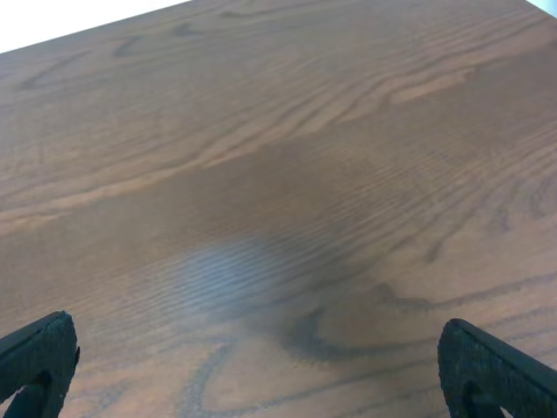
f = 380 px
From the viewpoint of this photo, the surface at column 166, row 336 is 29.3 centimeters away.
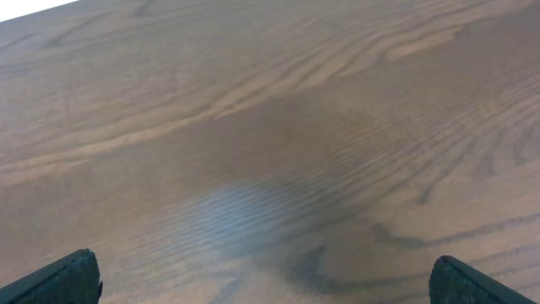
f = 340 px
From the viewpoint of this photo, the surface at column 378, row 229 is 30.5 centimeters away.
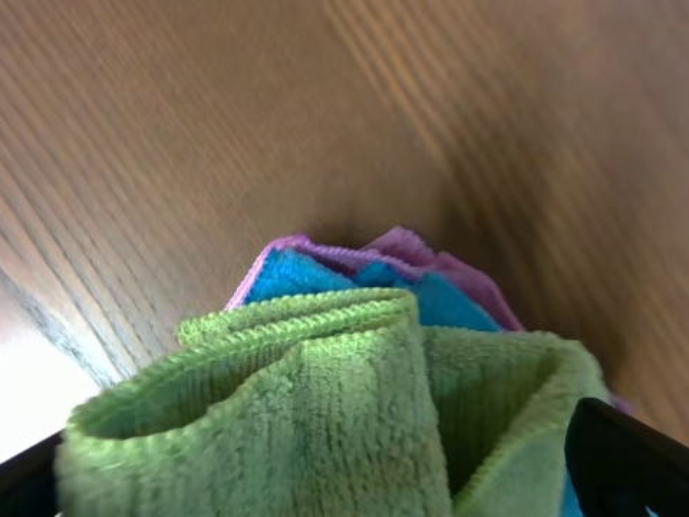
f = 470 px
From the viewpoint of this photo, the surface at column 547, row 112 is 25.9 centimeters away.
